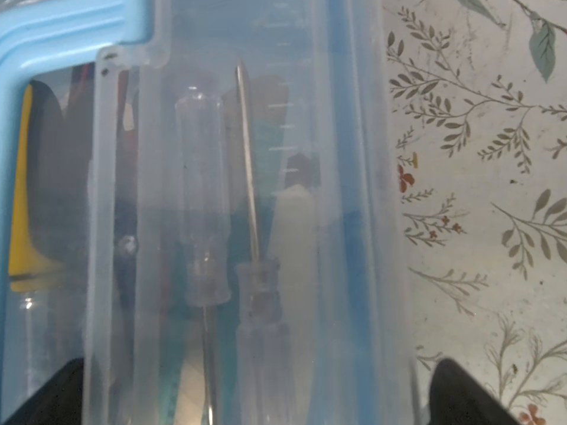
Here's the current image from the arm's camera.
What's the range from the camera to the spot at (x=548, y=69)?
Around 0.229m
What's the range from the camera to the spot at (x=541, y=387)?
Around 0.221m
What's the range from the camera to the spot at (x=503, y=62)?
Around 0.229m
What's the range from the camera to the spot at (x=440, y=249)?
Around 0.223m
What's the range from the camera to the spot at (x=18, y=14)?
Around 0.097m
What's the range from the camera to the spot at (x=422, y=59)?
Around 0.227m
